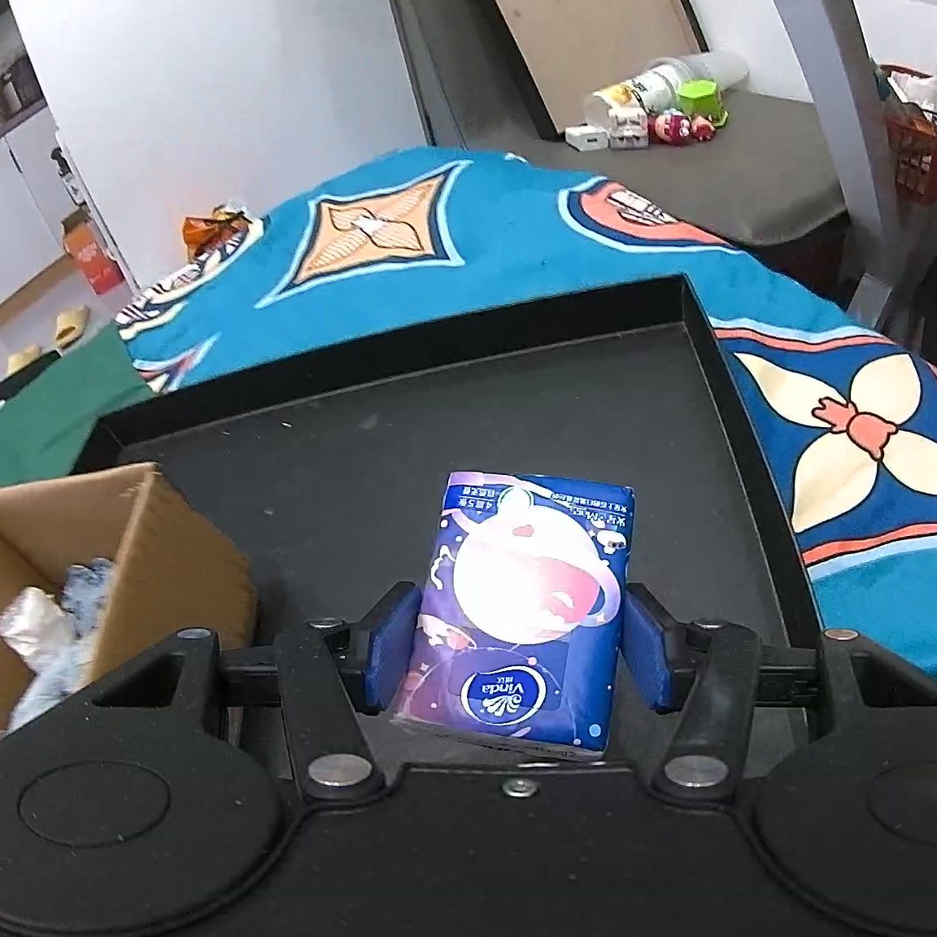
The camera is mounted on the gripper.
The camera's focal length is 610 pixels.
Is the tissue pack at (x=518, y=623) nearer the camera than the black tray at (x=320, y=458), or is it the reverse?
The tissue pack
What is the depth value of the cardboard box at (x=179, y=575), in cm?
18.9 centimeters
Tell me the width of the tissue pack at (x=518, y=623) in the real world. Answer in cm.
4.1 centimeters
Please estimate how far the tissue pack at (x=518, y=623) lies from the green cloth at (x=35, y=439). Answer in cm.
52.0 centimeters
